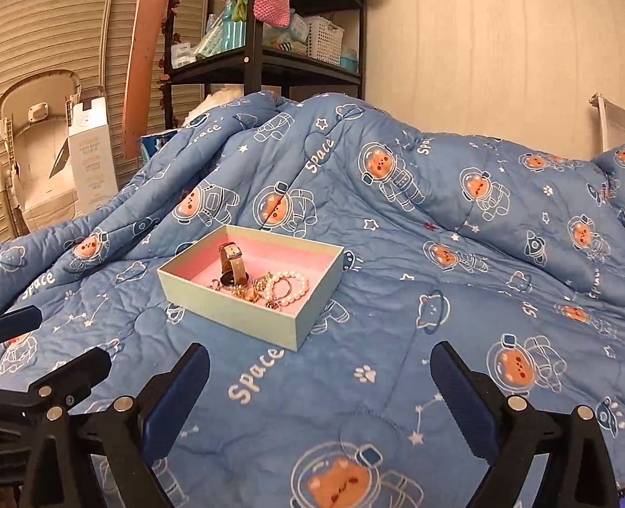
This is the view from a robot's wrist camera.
- The point at x=458, y=218 and the point at x=425, y=453: which is further from the camera?
- the point at x=458, y=218
- Distance from the point at x=481, y=153 to the point at x=406, y=412 (metres)? Roughly is fine.
- 0.50 metres
- Give the depth of the point at x=381, y=485 relative to the camera. Use metres. Roughly is fine.
- 0.15 metres
- Is it the point at x=430, y=100 or the point at x=481, y=153 that's closer to the camera?
- the point at x=481, y=153
- Please tell me the depth of the point at x=214, y=218 as seen from the camera. Use metres. Roughly is fine.
- 0.44 metres
- Give me the depth of the point at x=406, y=412. Use metres. Roughly is fine.
- 0.21 metres
